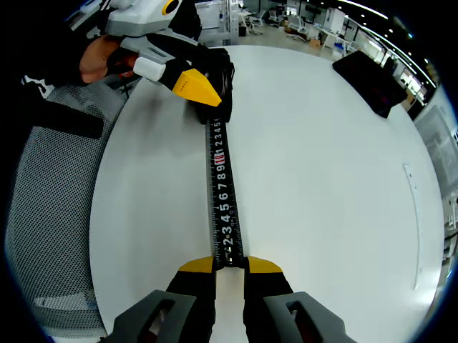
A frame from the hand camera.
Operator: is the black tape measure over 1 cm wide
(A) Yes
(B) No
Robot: A
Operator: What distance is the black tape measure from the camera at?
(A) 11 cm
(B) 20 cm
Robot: A
